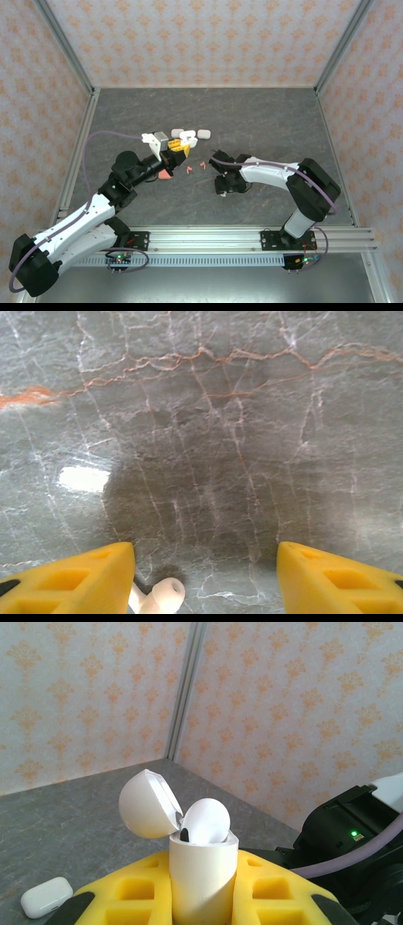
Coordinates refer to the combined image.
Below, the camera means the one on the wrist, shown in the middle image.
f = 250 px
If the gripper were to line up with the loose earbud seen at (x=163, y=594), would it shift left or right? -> Left.
